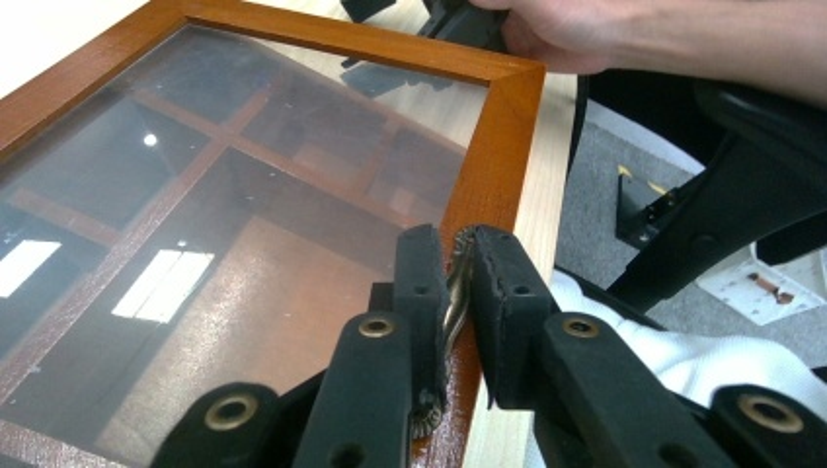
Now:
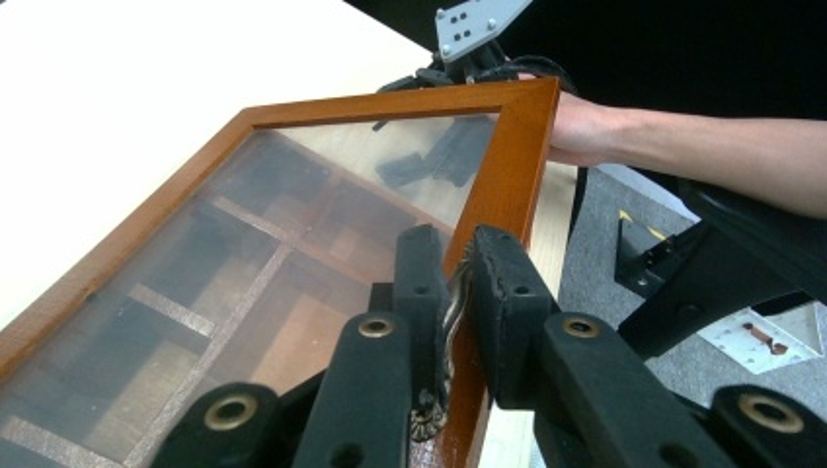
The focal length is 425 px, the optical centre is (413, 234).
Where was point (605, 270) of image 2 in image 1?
[606, 226]
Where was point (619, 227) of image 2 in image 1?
[619, 183]
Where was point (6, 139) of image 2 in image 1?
out of view
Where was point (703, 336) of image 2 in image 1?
[707, 289]
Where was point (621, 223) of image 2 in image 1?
[620, 178]
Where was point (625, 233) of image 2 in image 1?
[625, 188]
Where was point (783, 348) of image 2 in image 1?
[789, 297]
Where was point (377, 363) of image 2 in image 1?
on the gripper
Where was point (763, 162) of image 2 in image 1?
[801, 46]
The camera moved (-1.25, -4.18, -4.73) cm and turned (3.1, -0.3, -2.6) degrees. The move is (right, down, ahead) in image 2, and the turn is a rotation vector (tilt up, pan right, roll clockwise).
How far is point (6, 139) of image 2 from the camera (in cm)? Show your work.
In image 1: out of view, so can't triangulate
Estimated depth ≈ 26.8 cm
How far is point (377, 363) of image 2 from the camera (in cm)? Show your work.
In image 1: it moves with the camera, so can't triangulate
Estimated depth ≈ 6.4 cm
